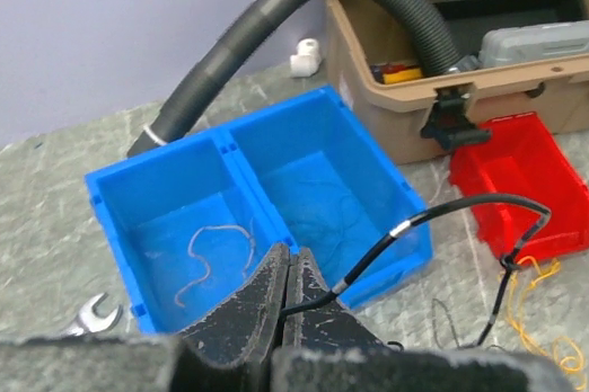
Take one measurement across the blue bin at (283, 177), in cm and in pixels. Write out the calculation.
Actual size ≈ 30.2 cm
Edges: (117, 261), (390, 162)
Size in pixels = √((390 - 117)² + (261 - 162)²) = 290 px
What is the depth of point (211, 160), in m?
0.581
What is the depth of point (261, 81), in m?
0.758
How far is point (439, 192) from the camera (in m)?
0.660
